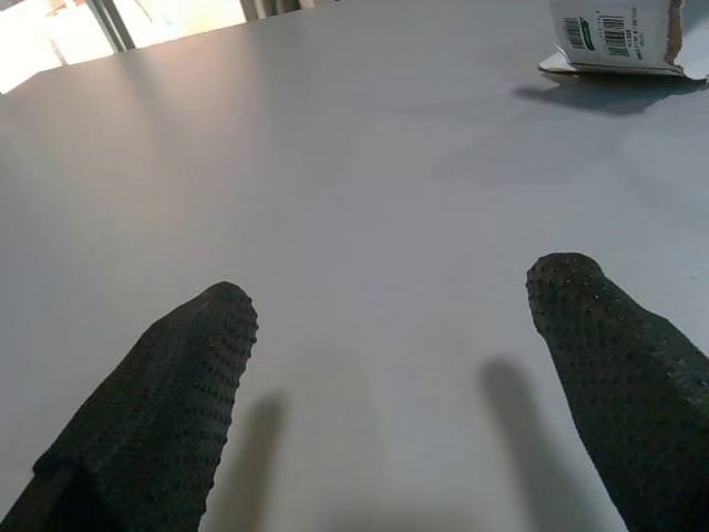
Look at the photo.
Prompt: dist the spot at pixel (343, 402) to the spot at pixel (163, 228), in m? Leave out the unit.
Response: 0.154

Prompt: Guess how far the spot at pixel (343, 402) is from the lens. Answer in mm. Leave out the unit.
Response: 136

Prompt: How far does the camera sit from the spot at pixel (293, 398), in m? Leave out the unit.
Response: 0.141

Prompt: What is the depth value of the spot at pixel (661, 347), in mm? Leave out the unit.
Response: 64

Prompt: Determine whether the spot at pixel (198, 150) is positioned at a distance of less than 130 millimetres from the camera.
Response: no

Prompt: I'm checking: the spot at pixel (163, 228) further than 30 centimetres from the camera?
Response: no

